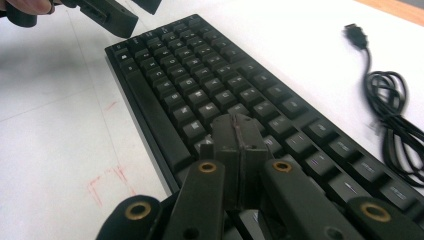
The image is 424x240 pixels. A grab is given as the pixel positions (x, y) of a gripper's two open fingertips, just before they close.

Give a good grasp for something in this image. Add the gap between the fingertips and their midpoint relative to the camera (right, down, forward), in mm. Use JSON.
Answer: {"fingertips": [[341, 39], [371, 41]], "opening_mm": 33, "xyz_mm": [174, -95, 259]}

